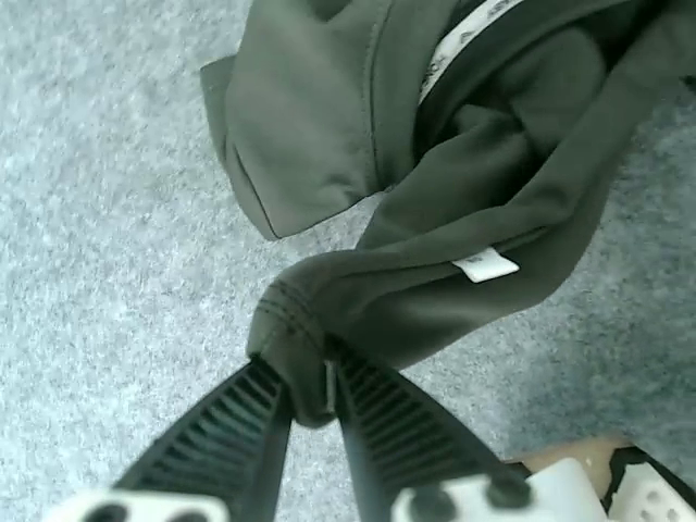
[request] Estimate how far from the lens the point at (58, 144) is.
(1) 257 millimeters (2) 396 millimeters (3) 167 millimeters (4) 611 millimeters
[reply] (1)
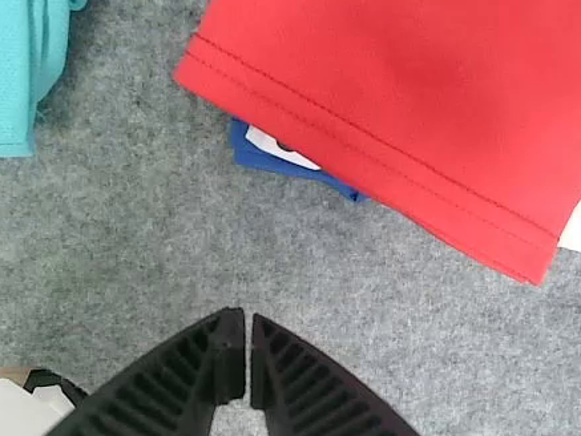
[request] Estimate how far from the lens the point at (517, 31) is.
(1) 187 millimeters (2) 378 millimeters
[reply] (1)
